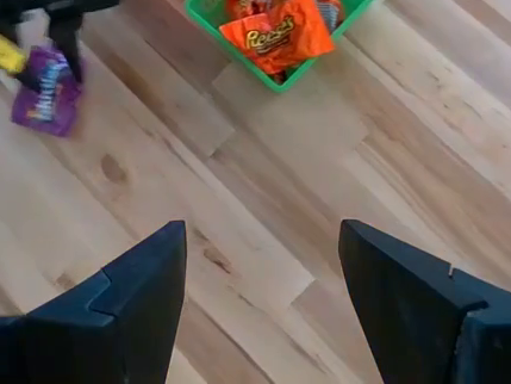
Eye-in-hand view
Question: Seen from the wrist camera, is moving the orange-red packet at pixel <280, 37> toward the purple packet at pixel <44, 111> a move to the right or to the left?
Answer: left

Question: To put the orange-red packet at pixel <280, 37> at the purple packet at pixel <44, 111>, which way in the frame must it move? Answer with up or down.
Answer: down

